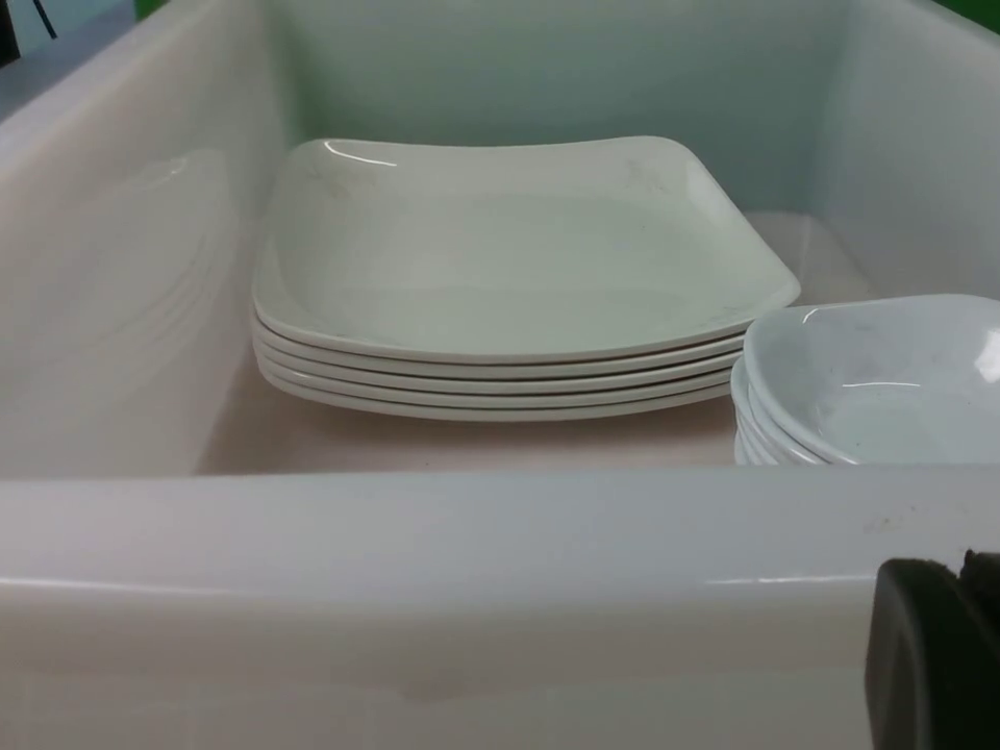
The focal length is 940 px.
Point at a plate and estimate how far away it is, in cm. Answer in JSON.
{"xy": [571, 251], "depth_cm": 46.7}
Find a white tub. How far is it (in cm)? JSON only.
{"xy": [594, 605], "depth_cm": 12.5}
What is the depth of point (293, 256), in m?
0.414
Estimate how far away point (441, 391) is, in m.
0.337
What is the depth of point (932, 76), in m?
0.455
